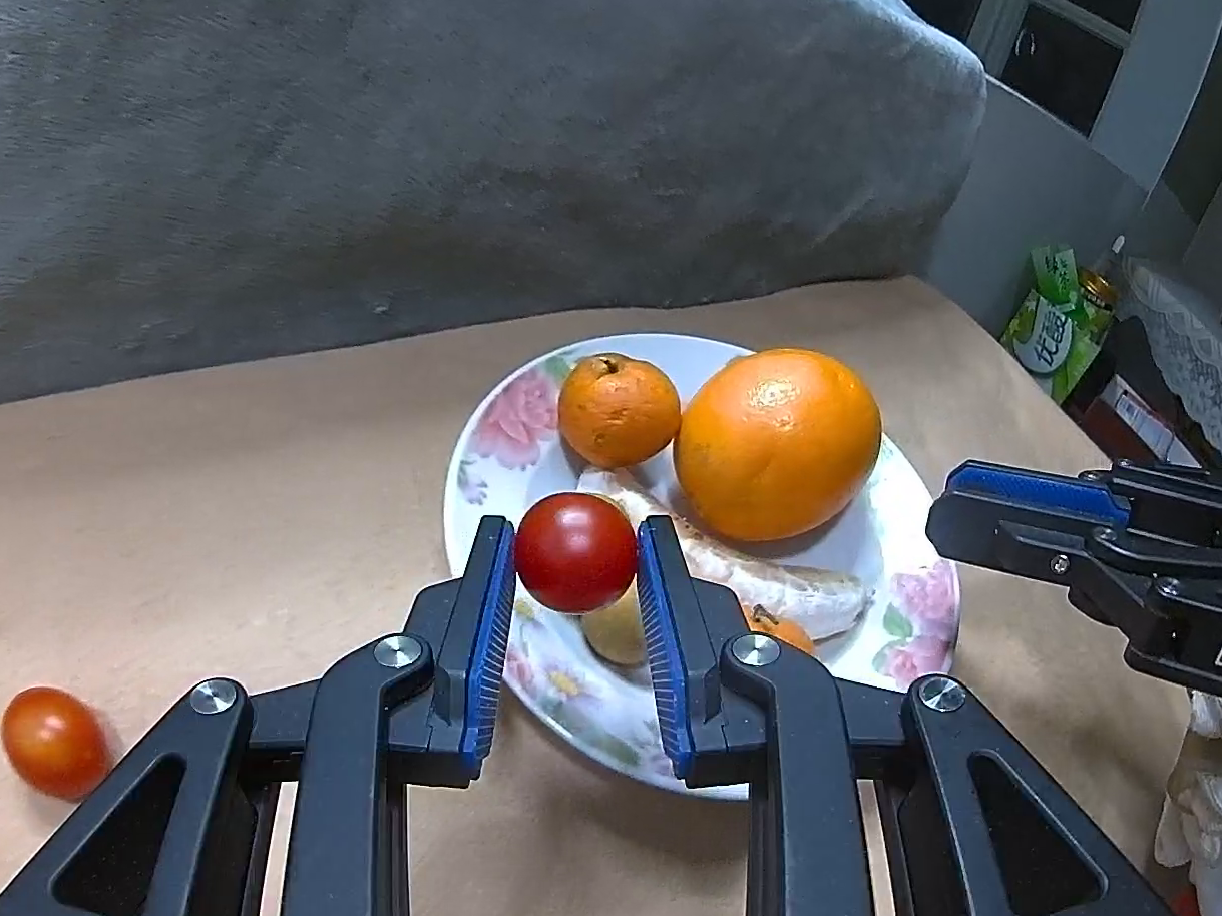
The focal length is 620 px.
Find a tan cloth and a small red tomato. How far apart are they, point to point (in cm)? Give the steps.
Tan cloth: pixel (123, 543), depth ≈ 15.7 cm
Small red tomato: pixel (574, 539), depth ≈ 11.2 cm
Offset in the image plane ≈ 15.0 cm
Depth offset = 15.7 − 11.2 = 4.5 cm
Total distance = √(offset in the image plane² + depth offset²) = √(15.0² + 4.5²) = 15.7 cm
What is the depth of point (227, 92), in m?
0.156
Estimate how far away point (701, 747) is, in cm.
6.6
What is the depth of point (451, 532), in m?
0.164
